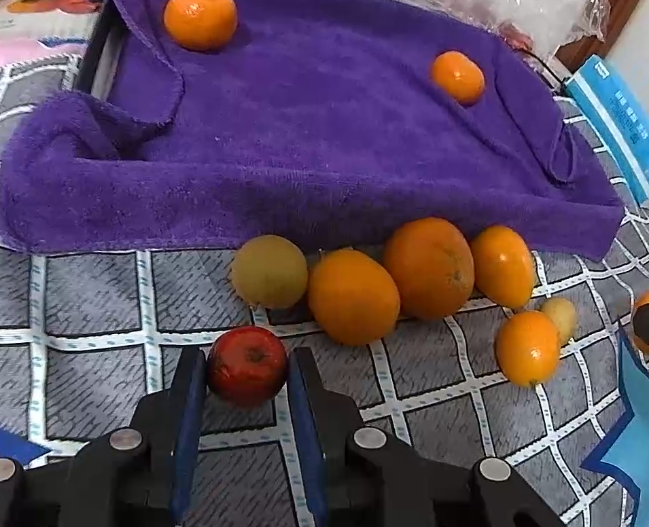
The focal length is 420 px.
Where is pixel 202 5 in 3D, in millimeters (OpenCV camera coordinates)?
(-62, -145, 194)

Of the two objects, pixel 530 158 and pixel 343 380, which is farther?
pixel 530 158

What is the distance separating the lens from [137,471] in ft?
0.213

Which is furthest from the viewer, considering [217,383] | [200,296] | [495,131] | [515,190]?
[495,131]

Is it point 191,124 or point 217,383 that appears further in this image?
point 191,124

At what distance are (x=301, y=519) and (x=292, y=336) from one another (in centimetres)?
6.6

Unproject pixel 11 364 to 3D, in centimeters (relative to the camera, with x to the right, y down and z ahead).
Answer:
(-9.9, 3.4, 10.5)

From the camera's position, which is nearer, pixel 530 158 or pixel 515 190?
pixel 515 190

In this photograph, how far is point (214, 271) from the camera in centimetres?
15.5

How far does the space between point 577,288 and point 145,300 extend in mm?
241

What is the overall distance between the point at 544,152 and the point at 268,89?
20.7cm

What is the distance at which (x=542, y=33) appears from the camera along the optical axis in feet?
1.376

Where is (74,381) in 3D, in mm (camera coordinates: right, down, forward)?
(-79, 39, 113)

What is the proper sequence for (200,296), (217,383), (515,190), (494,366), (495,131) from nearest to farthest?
(217,383) → (200,296) → (494,366) → (515,190) → (495,131)

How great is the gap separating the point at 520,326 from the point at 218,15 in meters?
0.221

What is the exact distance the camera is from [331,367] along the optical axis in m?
0.151

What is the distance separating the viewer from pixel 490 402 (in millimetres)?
167

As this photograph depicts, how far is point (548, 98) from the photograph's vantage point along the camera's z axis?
0.293m

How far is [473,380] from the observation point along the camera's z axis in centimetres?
17.0

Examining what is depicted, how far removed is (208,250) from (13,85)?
150 mm

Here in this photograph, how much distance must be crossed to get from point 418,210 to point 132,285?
4.56 inches

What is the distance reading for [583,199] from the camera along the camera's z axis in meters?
0.259

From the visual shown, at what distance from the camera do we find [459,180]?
23.2cm
